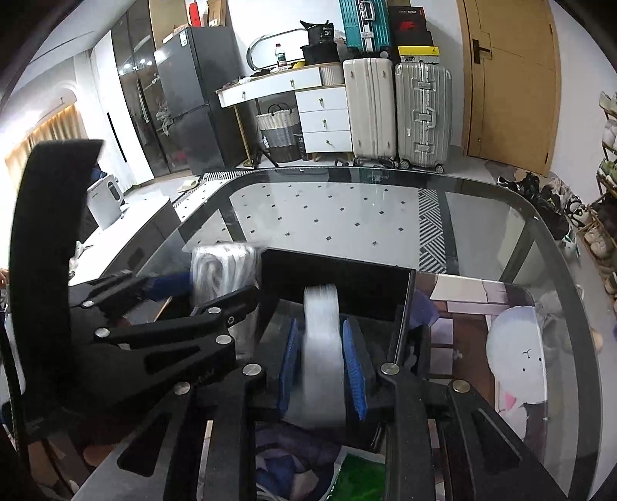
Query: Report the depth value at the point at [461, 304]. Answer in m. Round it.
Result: 0.21 m
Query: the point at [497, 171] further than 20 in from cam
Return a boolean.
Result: true
